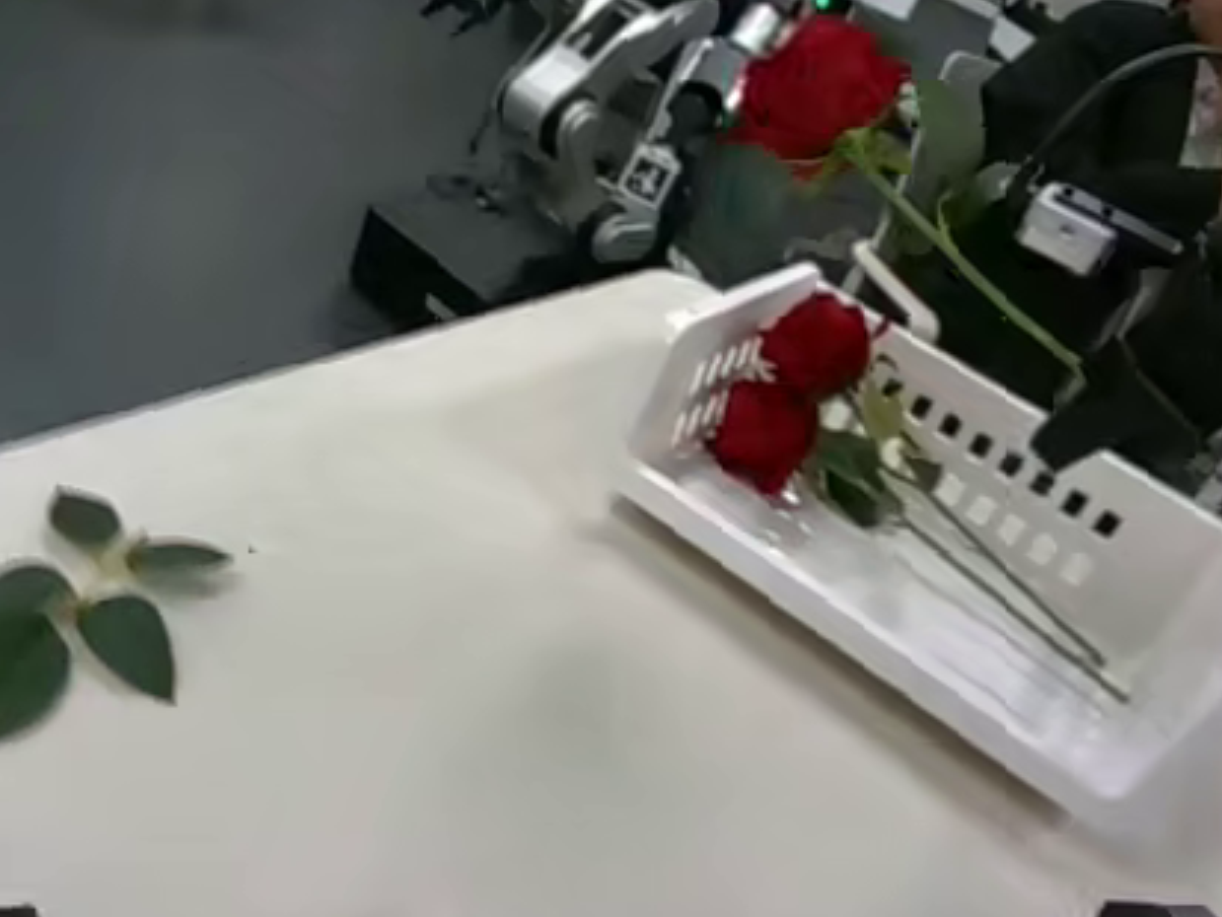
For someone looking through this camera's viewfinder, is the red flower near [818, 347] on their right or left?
Right.
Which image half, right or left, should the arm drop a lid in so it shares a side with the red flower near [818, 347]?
Right.
